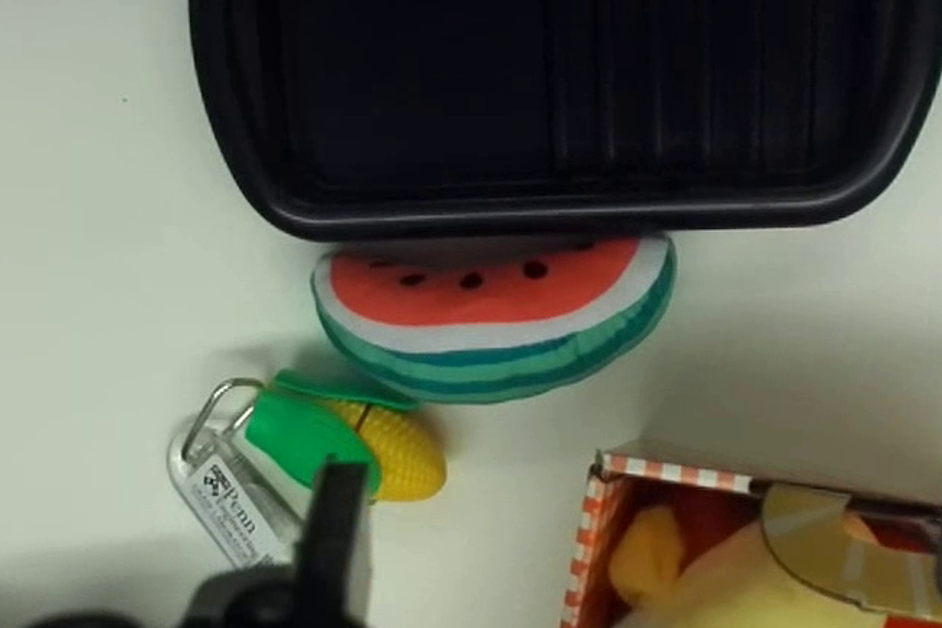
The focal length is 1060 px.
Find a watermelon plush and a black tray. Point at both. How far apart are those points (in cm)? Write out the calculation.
Watermelon plush: pixel (490, 332), depth ≈ 36.3 cm
Black tray: pixel (548, 35), depth ≈ 38.9 cm
Difference across the image ≈ 11.2 cm
Depth difference = 38.9 - 36.3 = 2.6 cm
Total distance = √(difference across the image² + depth difference²) = √(11.2² + 2.6²) = 11.5 cm
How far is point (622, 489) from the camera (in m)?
0.35
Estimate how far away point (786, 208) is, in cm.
35.9
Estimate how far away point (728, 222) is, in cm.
36.6
